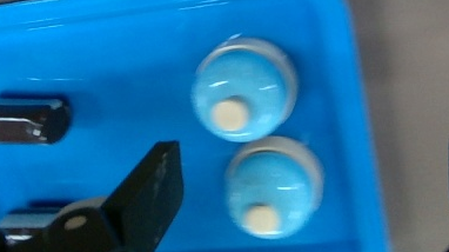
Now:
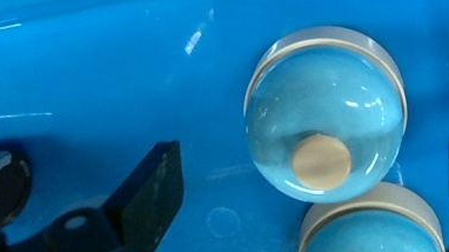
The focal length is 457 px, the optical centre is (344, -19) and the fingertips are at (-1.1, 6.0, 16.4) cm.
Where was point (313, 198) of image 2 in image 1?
[228, 137]
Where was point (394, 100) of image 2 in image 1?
[280, 83]
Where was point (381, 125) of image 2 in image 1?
[269, 96]
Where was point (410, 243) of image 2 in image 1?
[291, 173]
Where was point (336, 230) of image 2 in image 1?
[248, 162]
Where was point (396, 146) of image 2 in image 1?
[281, 110]
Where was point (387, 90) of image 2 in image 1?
[276, 76]
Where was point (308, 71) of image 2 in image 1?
[230, 64]
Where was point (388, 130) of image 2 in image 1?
[274, 99]
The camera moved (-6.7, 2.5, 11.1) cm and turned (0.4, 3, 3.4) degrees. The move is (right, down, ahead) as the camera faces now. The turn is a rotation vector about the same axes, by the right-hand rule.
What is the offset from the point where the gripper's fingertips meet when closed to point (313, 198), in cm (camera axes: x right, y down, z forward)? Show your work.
Same point in image 1: (228, 137)
Lens distortion: small
Corrected for the turn = (228, 137) rotated by (-0.4, -3, -3.4) degrees = (212, 150)
Disparity in x = 212 - 313 = -101 px
Pixels from centre = 212 - 344 = -132 px
Depth = (focal length · move right - pixels from centre · move ahead) / disparity = (457 · (-6.7) - (-132) · 11.1) / (-101) = (-3061.9 - (-1465.2)) / (-101) = -1596.7 / (-101) = 15.8 cm
Right of the camera = (x - centre x) · depth / focal length = (313 - 344) · 15.8 / 457 = -1.1 cm
Down from the camera = (y - centre y) · depth / focal length = (198 - (-19)) · 15.8 / 457 = 7.5 cm
Offset = (right, down, depth) - fingertips = (-1.1, 7.5, 15.8) - (-1.1, 6.0, 16.4) = (0.0, 1.5, -0.6) cm
Between the fingers? maybe
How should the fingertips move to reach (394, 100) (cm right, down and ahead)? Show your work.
Same point in image 1: (280, 83)
Lens distortion: small
Corrected for the turn = (280, 83) rotated by (-0.4, -3, -3.4) degrees = (262, 92)
Disparity in x = 262 - 394 = -132 px
Pixels from centre = 262 - 344 = -82 px
Depth = (focal length · move right - pixels from centre · move ahead) / disparity = (457 · (-6.7) - (-82) · 11.1) / (-132) = (-3061.9 - (-910.2)) / (-132) = -2151.7 / (-132) = 16.3 cm
Right of the camera = (x - centre x) · depth / focal length = (394 - 344) · 16.3 / 457 = 1.8 cm
Down from the camera = (y - centre y) · depth / focal length = (100 - (-19)) · 16.3 / 457 = 4.2 cm
Offset = (right, down, depth) - fingertips = (1.8, 4.2, 16.3) - (-1.1, 6.0, 16.4) = (2.9, -1.8, -0.1) cm
Between the fingers? maybe
